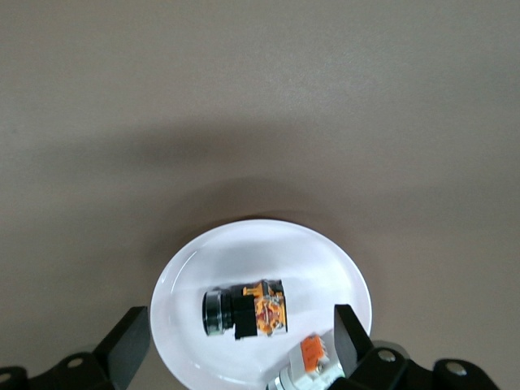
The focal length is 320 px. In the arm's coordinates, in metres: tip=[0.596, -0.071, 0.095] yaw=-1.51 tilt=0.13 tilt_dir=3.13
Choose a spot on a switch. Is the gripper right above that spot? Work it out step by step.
Switch: pixel (244, 310)
Where the gripper would land: (248, 238)
Error right in the picture ~ -0.004 m
Error up in the picture ~ -0.051 m
Picture right, in the arm's axes = (cos(yaw), sin(yaw)) = (cos(-1.51), sin(-1.51)) = (0.061, -0.998)
Picture up, in the arm's axes = (-sin(yaw), cos(yaw)) = (0.998, 0.061)
Move = error right * picture right + error up * picture up = -0.004 * (0.061, -0.998) + (-0.051) * (0.998, 0.061) = (-0.051, 0.001) m
Goal = tip + move = (0.596, -0.071) + (-0.051, 0.001) = (0.545, -0.070) m
Length of the move = sqrt((-0.051)**2 + 0.001**2) = 0.051 m
Lined up (within 0.02 m)? 0.051 >= 0.02, so no
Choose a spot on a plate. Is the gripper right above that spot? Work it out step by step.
Plate: pixel (267, 248)
Where the gripper would land: (248, 238)
Error right in the picture ~ 0.015 m
Error up in the picture ~ -0.010 m
Picture right, in the arm's axes = (cos(yaw), sin(yaw)) = (cos(-1.51), sin(-1.51)) = (0.061, -0.998)
Picture up, in the arm's axes = (-sin(yaw), cos(yaw)) = (0.998, 0.061)
Move = error right * picture right + error up * picture up = 0.015 * (0.061, -0.998) + (-0.010) * (0.998, 0.061) = (-0.009, -0.016) m
Goal = tip + move = (0.596, -0.071) + (-0.009, -0.016) = (0.587, -0.087) m
Length of the move = sqrt((-0.009)**2 + (-0.016)**2) = 0.018 m
Lined up (within 0.02 m)? 0.018 < 0.02, so yes
